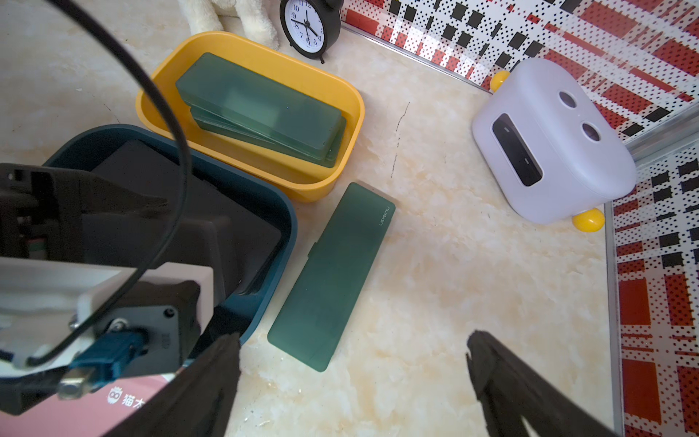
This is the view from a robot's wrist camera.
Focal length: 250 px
1. Camera frame question: should the TCP go up or down to point at the blue tub at pixel (88, 149)?
Up.
2. how much left or right till im lined up with the blue tub at pixel (88, 149)
Use m.
Left 0.28 m.
3. How far do I need to slide sideways to line up with the yellow tub at pixel (263, 161) (m)?
Left 0.13 m.
4. Distance of the green case at pixel (307, 330) from the gripper fingertips (m)?
~0.18 m.
5. What is the remaining forward travel for the fingers to reach the blue tub at pixel (88, 149) (m)?
~0.20 m.
